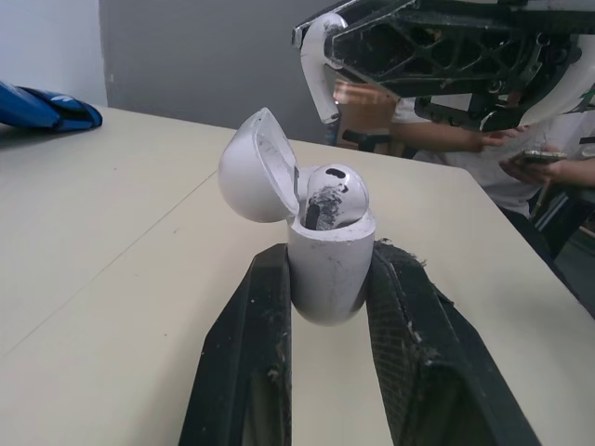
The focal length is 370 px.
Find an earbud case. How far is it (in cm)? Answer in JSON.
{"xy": [263, 185], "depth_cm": 7.4}
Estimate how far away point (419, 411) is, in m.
0.062
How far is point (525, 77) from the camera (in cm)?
11.6
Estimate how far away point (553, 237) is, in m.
0.940
